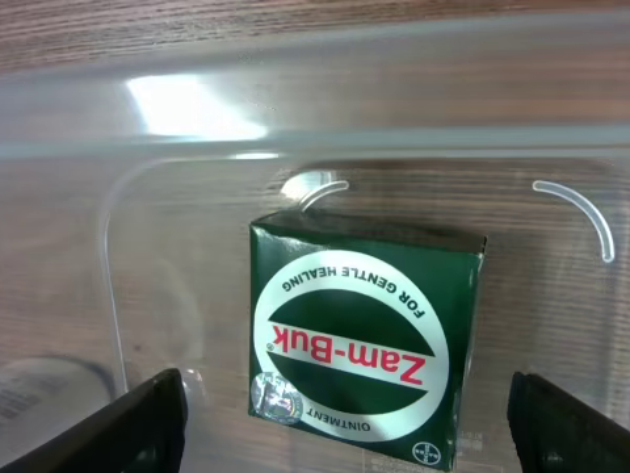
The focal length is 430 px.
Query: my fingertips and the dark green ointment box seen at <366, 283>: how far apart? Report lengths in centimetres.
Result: About 2.7 cm straight-line.
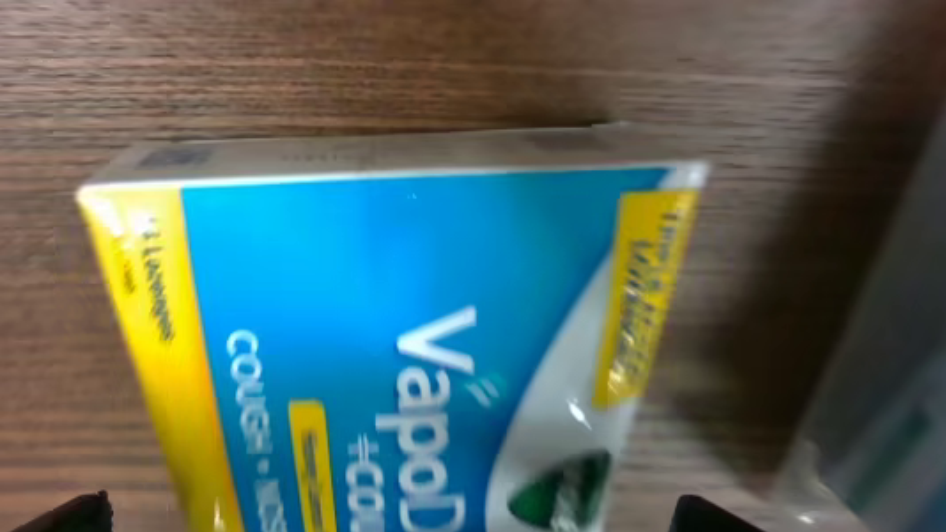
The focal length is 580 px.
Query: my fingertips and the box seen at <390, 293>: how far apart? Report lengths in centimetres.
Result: About 4.1 cm straight-line.
